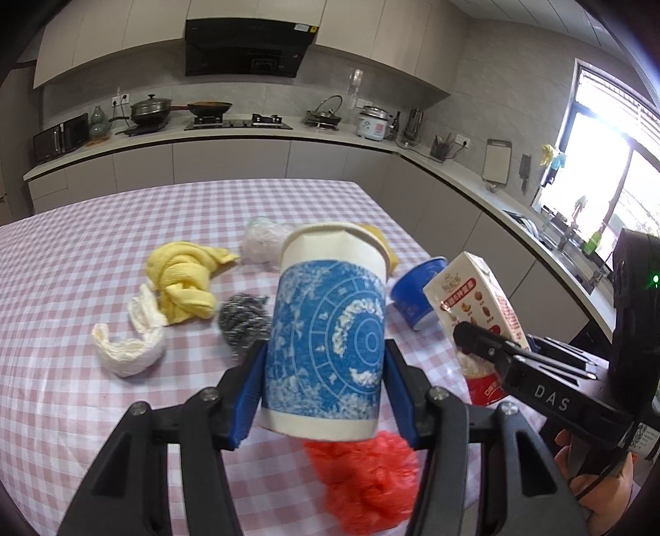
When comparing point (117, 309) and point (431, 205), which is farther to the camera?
point (431, 205)

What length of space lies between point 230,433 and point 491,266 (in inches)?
59.26

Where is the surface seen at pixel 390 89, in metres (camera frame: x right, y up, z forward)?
(0.645, 1.813, 1.811)

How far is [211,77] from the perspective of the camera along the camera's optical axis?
1.320 metres

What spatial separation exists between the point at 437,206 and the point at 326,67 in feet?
4.848

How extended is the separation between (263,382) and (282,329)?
0.025 m

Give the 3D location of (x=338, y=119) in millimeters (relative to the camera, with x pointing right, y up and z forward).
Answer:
(134, 1299, 1723)

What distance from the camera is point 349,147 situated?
5.332 feet

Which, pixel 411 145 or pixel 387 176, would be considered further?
pixel 411 145

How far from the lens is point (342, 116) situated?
6.321ft

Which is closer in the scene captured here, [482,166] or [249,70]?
[249,70]

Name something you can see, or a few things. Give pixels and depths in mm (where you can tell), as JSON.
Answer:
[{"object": "steel scourer", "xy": [243, 324], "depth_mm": 204}, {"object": "red plastic bag", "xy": [367, 478], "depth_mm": 124}, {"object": "yellow cloth", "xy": [186, 280], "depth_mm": 230}, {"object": "clear plastic wrapper", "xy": [262, 243]}, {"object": "white crumpled tissue", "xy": [132, 342], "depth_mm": 170}, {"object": "checked table", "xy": [62, 289]}]

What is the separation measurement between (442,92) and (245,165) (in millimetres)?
1964

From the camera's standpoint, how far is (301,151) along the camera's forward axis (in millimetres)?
1540

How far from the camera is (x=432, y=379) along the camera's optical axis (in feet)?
0.785

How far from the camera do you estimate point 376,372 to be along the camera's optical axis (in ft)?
0.297

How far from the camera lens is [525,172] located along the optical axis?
1258mm

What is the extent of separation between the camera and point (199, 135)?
1218 mm
